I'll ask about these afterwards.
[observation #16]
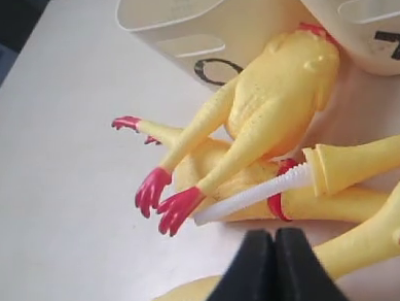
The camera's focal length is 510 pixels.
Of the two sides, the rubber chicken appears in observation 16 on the right.
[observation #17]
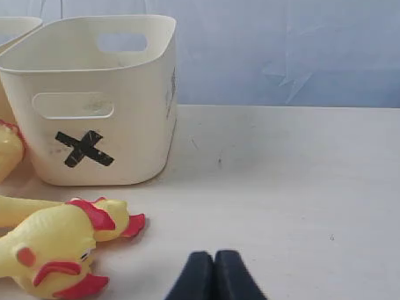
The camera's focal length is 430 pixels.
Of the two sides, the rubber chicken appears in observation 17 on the left.
